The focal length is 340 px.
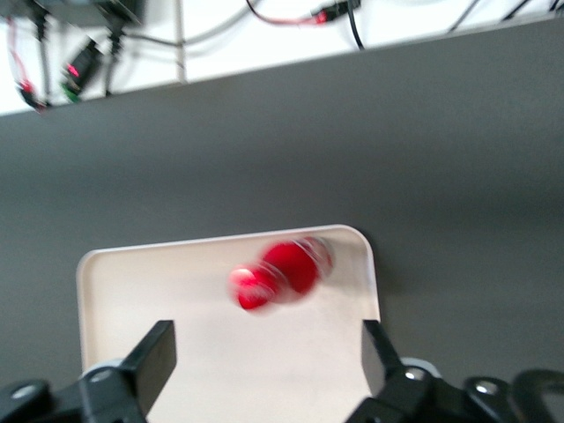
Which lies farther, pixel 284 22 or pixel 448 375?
pixel 284 22

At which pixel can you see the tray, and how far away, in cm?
[132, 300], 42.5 cm

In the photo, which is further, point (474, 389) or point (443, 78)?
point (443, 78)

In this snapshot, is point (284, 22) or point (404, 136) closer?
point (404, 136)

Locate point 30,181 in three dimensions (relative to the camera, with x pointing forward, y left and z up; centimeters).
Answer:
(47.3, 36.0, 4.4)

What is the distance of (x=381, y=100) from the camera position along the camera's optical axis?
1.209ft

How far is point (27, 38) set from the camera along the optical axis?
19.69 inches

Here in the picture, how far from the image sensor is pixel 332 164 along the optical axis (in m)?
0.377

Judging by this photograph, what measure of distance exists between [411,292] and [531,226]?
0.132 meters

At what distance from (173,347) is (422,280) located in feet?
0.922

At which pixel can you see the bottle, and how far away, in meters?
(280, 271), 0.270 meters

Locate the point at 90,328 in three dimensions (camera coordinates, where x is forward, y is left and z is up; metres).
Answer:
(0.434, 0.253, -0.150)

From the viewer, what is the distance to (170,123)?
1.399 ft

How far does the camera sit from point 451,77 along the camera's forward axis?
353 mm

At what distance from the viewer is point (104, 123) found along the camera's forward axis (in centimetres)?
44.9

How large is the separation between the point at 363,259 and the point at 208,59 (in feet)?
1.051

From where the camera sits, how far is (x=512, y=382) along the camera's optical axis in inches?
12.61

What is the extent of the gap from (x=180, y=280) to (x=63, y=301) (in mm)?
178

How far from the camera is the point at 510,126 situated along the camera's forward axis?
1.109 ft
